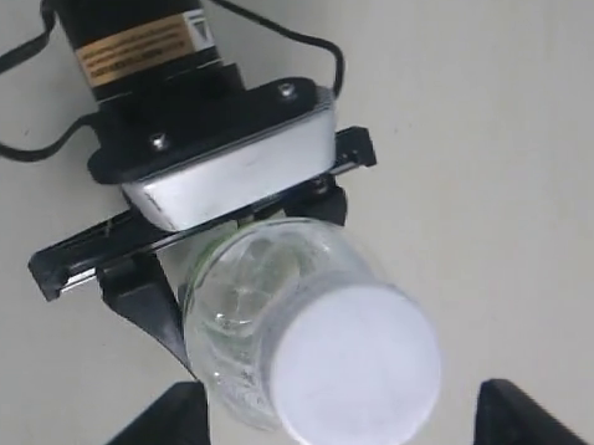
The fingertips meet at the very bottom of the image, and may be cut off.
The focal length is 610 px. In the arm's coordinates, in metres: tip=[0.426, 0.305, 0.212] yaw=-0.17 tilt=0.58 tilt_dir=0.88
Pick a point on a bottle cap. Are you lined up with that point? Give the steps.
Bottle cap: at (352, 372)
Where the gripper would land: (332, 423)
Error right in the picture ≈ 0.003 m
Error up in the picture ≈ 0.011 m
Picture right, in the arm's axes = (cos(yaw), sin(yaw)) = (cos(-0.17), sin(-0.17)) = (0.986, -0.169)
Picture up, in the arm's axes = (-sin(yaw), cos(yaw)) = (0.169, 0.986)
Move = error right * picture right + error up * picture up = 0.003 * (0.986, -0.169) + 0.011 * (0.169, 0.986) = (0.005, 0.010) m
New position = tip + move = (0.426, 0.305) + (0.005, 0.010) = (0.431, 0.315) m
Distance to move = sqrt(0.005^2 + 0.010^2) = 0.011 m
Lined up (within 0.02 m)? 0.011 < 0.02, so yes
